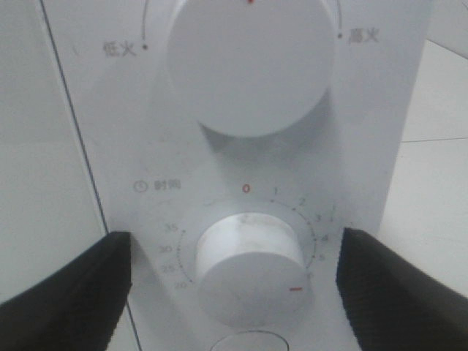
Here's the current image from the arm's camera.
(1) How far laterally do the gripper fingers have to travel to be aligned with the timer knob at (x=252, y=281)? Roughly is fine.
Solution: right 5mm
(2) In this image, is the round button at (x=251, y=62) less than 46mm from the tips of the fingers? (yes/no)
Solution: no
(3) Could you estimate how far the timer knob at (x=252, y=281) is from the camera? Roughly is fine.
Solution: approx. 113mm
